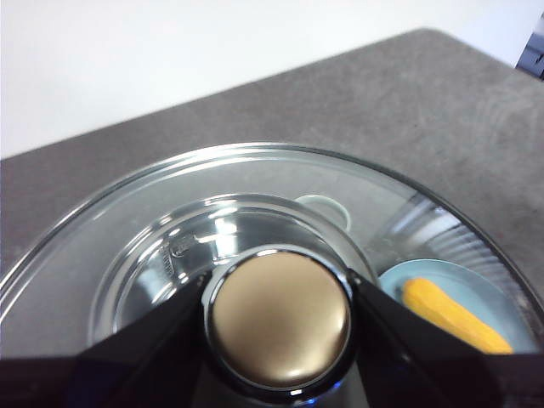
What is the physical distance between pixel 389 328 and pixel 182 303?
53 millimetres

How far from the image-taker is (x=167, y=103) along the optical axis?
732 mm

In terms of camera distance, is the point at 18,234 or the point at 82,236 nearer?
the point at 82,236

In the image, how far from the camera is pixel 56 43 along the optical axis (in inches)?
22.01

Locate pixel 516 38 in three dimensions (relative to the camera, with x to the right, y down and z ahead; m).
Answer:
(0.815, -0.569, 1.324)

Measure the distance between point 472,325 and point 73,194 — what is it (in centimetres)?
55.9

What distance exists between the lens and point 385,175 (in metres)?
0.18

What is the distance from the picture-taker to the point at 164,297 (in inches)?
6.64

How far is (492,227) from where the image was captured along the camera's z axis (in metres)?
0.56

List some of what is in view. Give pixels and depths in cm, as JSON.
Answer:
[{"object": "plate", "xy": [399, 280], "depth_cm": 48.5}, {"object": "corn", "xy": [454, 314], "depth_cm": 44.8}]

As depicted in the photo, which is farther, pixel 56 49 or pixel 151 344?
pixel 56 49

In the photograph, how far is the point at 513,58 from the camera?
140.9 centimetres

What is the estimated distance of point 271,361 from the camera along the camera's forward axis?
90mm

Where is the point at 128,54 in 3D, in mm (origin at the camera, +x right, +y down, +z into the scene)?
(-243, -244, 631)

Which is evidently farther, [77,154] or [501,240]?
[77,154]

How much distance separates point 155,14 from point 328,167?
0.55 m

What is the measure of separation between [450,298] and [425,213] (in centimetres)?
34.3

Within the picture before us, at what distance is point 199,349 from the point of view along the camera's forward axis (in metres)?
0.11
